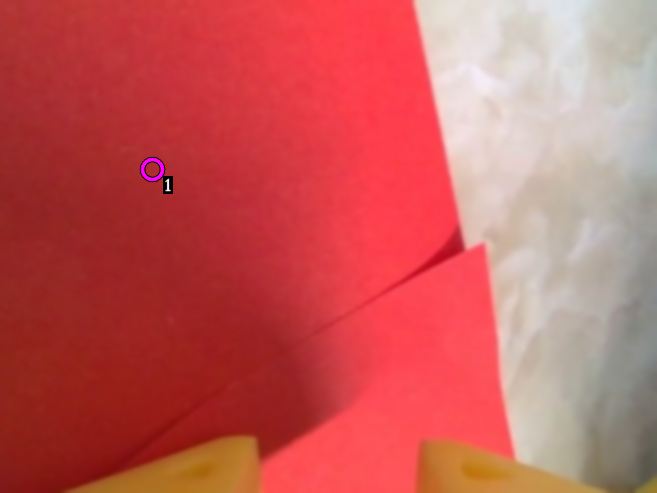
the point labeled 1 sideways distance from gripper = 2.4 centimetres to the left.
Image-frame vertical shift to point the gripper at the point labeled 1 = Up.
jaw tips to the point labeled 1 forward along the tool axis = 0.6 centimetres.
